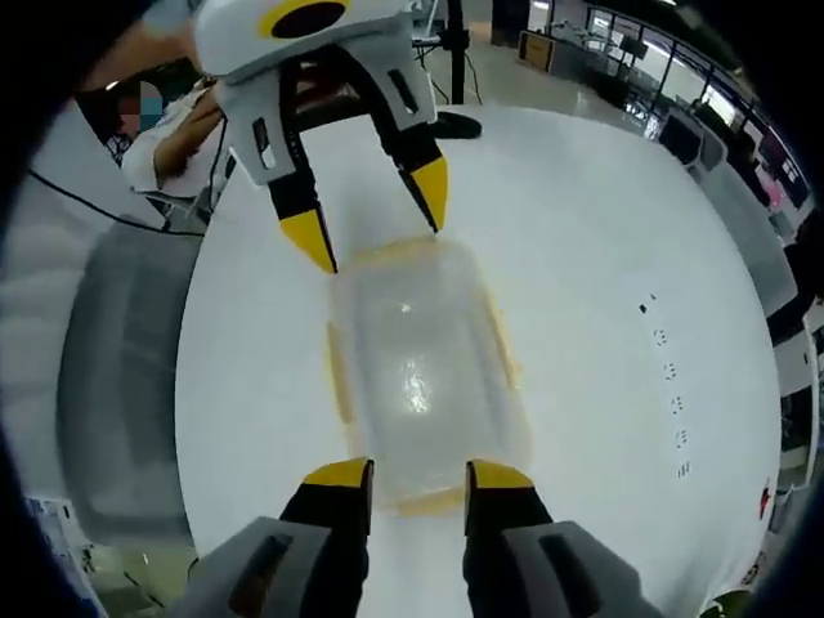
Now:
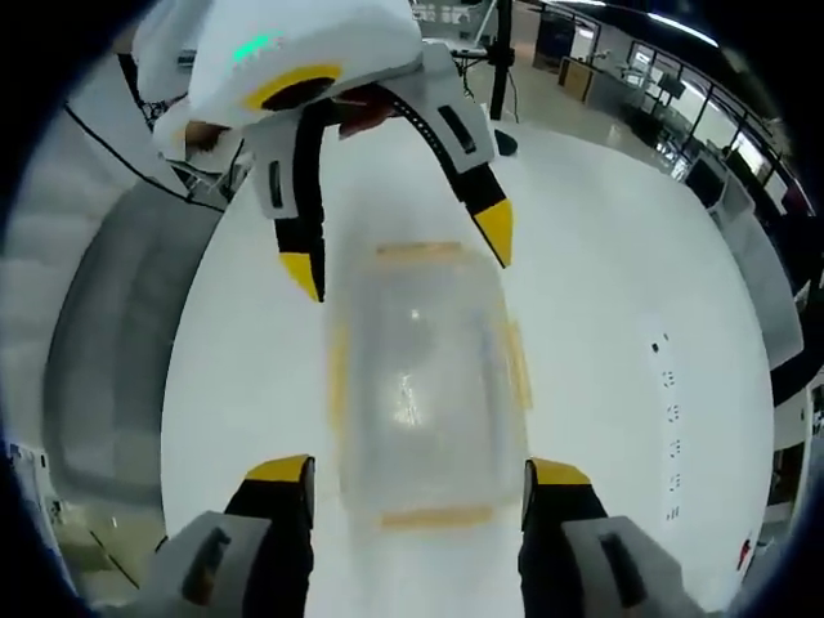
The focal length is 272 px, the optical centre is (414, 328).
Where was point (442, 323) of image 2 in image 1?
[430, 314]
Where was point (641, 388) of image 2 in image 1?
[632, 351]
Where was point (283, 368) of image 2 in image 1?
[288, 379]
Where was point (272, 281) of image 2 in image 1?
[263, 297]
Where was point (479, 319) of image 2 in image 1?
[465, 305]
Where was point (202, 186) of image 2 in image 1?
[178, 212]
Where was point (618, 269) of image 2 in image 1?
[597, 238]
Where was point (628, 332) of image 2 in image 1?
[613, 298]
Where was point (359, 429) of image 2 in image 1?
[367, 425]
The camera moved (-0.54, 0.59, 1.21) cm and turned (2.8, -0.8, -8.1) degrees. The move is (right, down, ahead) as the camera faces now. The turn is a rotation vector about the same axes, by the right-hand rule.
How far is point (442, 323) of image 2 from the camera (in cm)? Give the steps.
In image 1: (430, 314)
Lens distortion: small
Without the rotation = (430, 314) rotated by (-2.8, 0.8, 8.1) degrees = (435, 330)
Disparity in x = 435 - 442 = -7 px, too small to triangulate
Depth ≈ 24.0 cm
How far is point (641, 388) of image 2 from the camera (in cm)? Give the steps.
In image 1: (632, 351)
Lens distortion: too large to triangulate
Depth ≈ 20.2 cm
